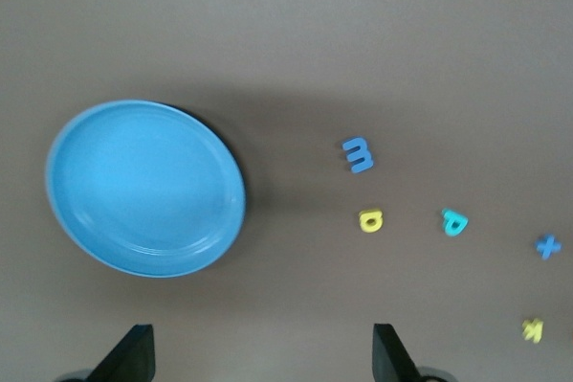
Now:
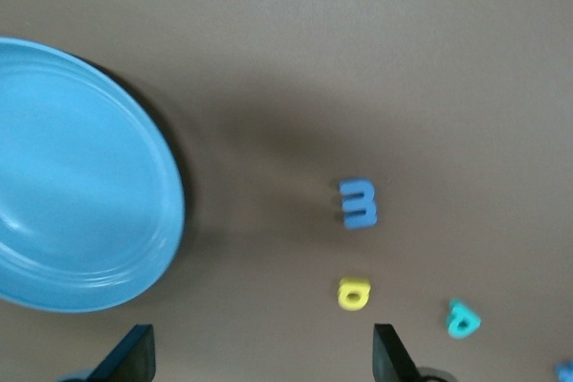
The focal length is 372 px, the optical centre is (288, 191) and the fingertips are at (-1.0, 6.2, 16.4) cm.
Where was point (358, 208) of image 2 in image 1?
[359, 157]
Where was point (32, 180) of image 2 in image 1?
[135, 193]
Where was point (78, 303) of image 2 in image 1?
[181, 268]
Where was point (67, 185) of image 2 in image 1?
[159, 189]
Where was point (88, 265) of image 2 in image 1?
[183, 242]
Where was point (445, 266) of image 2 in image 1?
[432, 185]
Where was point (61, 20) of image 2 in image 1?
[138, 81]
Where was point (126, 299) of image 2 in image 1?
[212, 260]
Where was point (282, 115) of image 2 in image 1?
[293, 107]
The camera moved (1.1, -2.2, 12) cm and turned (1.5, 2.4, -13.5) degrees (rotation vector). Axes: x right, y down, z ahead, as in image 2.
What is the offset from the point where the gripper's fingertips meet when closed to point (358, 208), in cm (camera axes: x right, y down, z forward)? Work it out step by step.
In image 1: (359, 157)
Lens distortion: small
Corrected for the turn = (359, 157) rotated by (-1.5, -2.4, 13.5) degrees = (348, 182)
Parallax in y = 182 − 208 = -26 px
Pixels from centre = 182 − 191 = -9 px
Depth = (focal length × move down − pixels from centre × move ahead) / parallax = (372 × (-2.2) − (-9) × 12) / (-26) = (-818.4 − (-108)) / (-26) = -710.4 / (-26) = 27.3 cm
Right of the camera = (x − centre x) × depth / focal length = (358 − 288) × 27.3 / 372 = 5.1 cm
Down from the camera = (y − centre y) × depth / focal length = (208 − 191) × 27.3 / 372 = 1.2 cm
Offset = (right, down, depth) − fingertips = (5.1, 1.2, 27.3) − (-1.0, 6.2, 16.4) = (6.1, -5.0, 10.9) cm
Between the fingers? no
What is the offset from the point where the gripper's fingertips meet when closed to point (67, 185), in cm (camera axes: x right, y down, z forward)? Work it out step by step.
In image 1: (159, 189)
Lens distortion: small
Corrected for the turn = (159, 189) rotated by (-1.5, -2.4, 13.5) degrees = (145, 166)
Parallax in x = 145 − 67 = 78 px
Pixels from centre = 145 − 288 = -143 px
Depth = (focal length × move right − pixels from centre × move ahead) / parallax = (372 × 1.1 − (-143) × 12) / 78 = (409.2 − (-1716)) / 78 = 2125.2 / 78 = 27.2 cm
Right of the camera ≈ -16.3 cm
Down from the camera ≈ -0.5 cm
Offset = (right, down, depth) − fingertips = (-16.3, -0.5, 27.2) − (-1.0, 6.2, 16.4) = (-15.3, -6.7, 10.8) cm
Between the fingers? no
